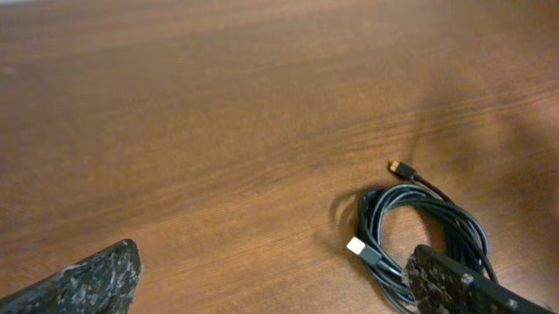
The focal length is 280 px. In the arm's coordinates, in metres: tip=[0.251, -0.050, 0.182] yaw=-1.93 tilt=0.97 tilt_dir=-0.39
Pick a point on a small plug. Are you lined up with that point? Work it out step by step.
Small plug: pixel (398, 168)
Going straight down, the gripper lands at: (268, 296)
Gap right in the picture ≈ 0.148 m
Gap up in the picture ≈ 0.137 m
Picture right, in the arm's axes = (cos(yaw), sin(yaw)) = (cos(-1.93), sin(-1.93)) = (-0.352, -0.936)
Picture up, in the arm's axes = (-sin(yaw), cos(yaw)) = (0.936, -0.352)
Move = gap right × picture right + gap up × picture up = 0.148 × (-0.352, -0.936) + 0.137 × (0.936, -0.352) = (0.076, -0.187) m
Target = tip + move = (0.251, -0.050) + (0.076, -0.187) = (0.327, -0.237) m
Length of the move = √(0.076² + (-0.187)²) = 0.202 m
Lined up (within 0.02 m)? 0.202 ≥ 0.02, so no
